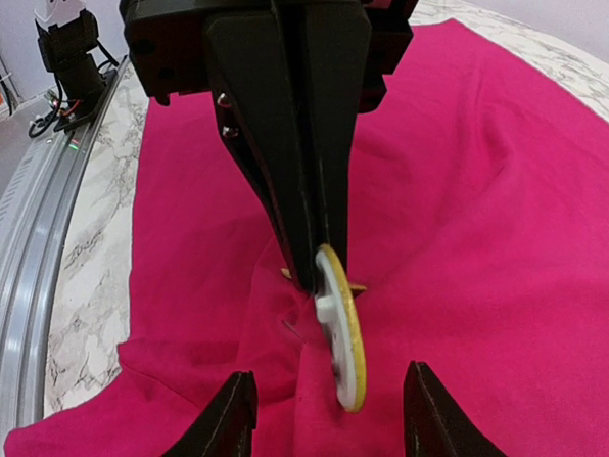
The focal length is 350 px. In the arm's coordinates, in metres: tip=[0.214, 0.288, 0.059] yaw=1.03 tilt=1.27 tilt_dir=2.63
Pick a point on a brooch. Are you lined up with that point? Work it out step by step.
Brooch: at (343, 345)
Spot straight below the gripper: (332, 420)
Offset right in the image ~ 0.007 m
Offset up in the image ~ 0.002 m
Image right, in the arm's axes = (cos(yaw), sin(yaw)) = (cos(1.03), sin(1.03)) = (0.515, 0.857)
Image up, in the arm's axes = (-sin(yaw), cos(yaw)) = (-0.857, 0.515)
Move = offset right * image right + offset up * image up = 0.007 * (0.515, 0.857) + 0.002 * (-0.857, 0.515) = (0.002, 0.007) m
New position = tip + move = (0.214, 0.288) + (0.002, 0.007) = (0.216, 0.295) m
Distance to move = sqrt(0.002**2 + 0.007**2) = 0.007 m
Lined up (within 0.02 m)? 0.007 < 0.02, so yes
